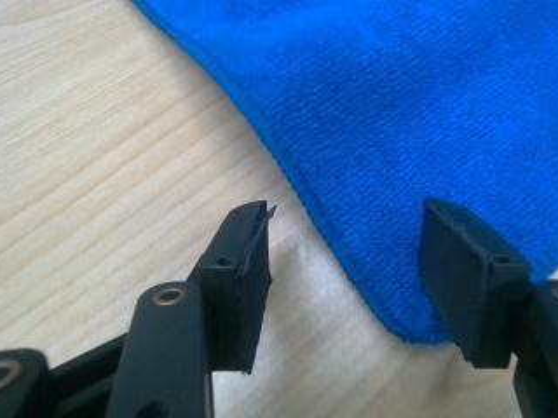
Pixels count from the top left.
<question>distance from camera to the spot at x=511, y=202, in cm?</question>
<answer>~9.5 cm.</answer>
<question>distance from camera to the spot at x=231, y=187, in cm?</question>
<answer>~13.0 cm.</answer>
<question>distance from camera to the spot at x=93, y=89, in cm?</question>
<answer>~16.1 cm.</answer>
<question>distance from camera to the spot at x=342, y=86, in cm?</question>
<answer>~12.6 cm.</answer>
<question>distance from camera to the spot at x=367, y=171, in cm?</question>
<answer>~10.2 cm.</answer>
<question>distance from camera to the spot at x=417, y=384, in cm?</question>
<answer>~9.6 cm.</answer>
